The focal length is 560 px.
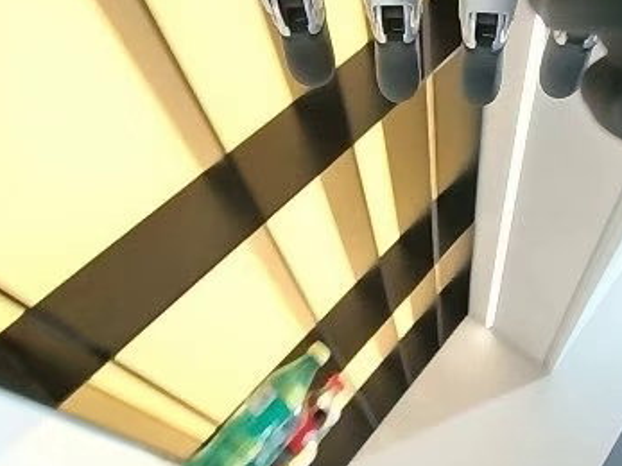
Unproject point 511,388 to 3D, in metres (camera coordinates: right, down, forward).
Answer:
(0.532, 0.417, 1.448)

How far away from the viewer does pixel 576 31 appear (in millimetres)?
58

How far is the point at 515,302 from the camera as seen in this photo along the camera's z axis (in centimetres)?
130.9

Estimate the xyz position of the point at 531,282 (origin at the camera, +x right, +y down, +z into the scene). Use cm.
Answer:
(48.7, 11.2, 119.0)

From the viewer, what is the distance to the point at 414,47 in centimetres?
16.1

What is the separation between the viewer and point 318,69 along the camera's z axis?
15.7cm

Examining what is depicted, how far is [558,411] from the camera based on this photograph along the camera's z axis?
1393mm

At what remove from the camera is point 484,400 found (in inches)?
57.00

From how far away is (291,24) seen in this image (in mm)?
139

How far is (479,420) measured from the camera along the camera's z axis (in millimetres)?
1424

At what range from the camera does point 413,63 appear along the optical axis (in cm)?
16.7
